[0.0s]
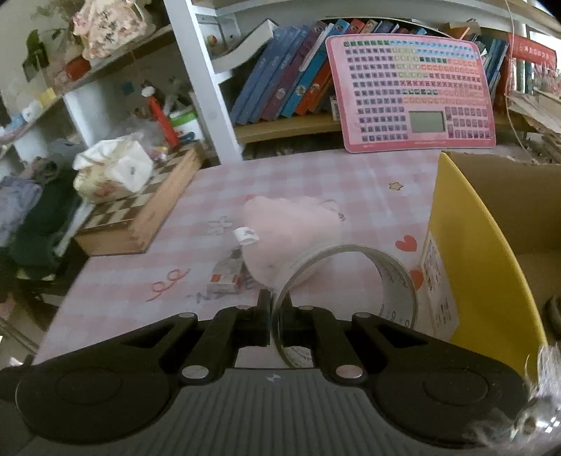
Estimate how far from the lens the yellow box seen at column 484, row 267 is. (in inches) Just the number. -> 4.0
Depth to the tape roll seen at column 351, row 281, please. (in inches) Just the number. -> 9.3
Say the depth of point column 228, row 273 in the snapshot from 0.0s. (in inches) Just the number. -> 10.2
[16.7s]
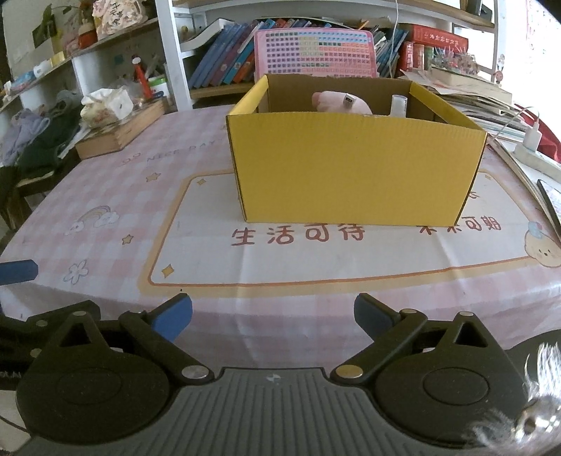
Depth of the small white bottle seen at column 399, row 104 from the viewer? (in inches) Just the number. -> 8.9
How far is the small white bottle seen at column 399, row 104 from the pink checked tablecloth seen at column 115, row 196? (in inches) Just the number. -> 16.0
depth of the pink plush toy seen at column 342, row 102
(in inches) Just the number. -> 9.9
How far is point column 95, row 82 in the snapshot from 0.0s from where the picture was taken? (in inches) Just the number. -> 21.8
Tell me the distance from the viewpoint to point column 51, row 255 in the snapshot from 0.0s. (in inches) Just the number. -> 13.1
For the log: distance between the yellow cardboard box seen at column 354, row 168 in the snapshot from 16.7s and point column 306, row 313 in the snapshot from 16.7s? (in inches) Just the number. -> 5.1
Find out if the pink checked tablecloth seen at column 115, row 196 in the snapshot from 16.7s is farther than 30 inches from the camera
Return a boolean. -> False
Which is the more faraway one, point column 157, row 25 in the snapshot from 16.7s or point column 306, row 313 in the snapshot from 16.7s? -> point column 157, row 25 in the snapshot from 16.7s
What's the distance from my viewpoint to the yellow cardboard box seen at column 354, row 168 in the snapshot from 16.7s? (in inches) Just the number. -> 8.6
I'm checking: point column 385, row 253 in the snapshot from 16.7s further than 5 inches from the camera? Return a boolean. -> True
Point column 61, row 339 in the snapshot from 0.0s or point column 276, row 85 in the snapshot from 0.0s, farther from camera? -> point column 276, row 85 in the snapshot from 0.0s
